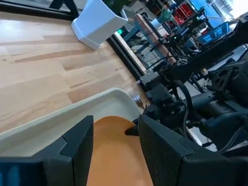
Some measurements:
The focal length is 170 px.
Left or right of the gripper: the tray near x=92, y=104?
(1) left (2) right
1
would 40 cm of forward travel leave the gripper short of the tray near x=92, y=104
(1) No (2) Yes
1
